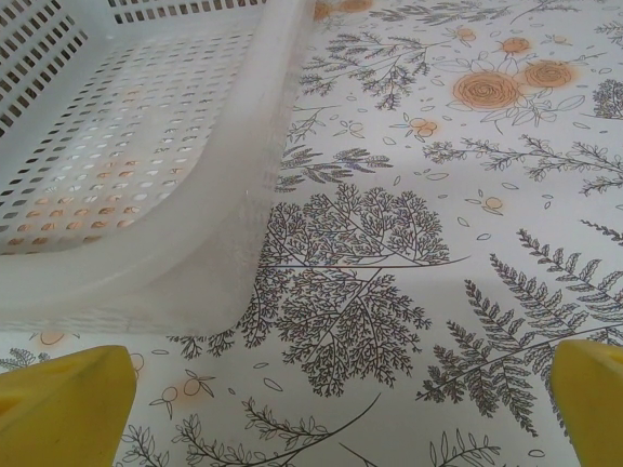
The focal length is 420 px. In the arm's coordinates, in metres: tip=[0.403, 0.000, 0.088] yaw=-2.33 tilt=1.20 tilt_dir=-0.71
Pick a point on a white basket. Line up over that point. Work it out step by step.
White basket: at (141, 67)
Spot straight below the gripper: (366, 444)
Gap right in the picture ≈ -0.164 m
Gap up in the picture ≈ 0.272 m
Picture right, in the arm's axes = (cos(yaw), sin(yaw)) = (cos(-2.33), sin(-2.33)) = (-0.688, -0.725)
Picture up, in the arm's axes = (-sin(yaw), cos(yaw)) = (0.725, -0.688)
Move = gap right × picture right + gap up × picture up = -0.164 × (-0.688, -0.725) + 0.272 × (0.725, -0.688) = (0.310, -0.068) m
New position = tip + move = (0.403, 0.000) + (0.310, -0.068) = (0.713, -0.068) m
Distance to move = √(0.310² + (-0.068)²) = 0.317 m
Already lined up (within 0.02 m)? 0.317 ≥ 0.02, so no
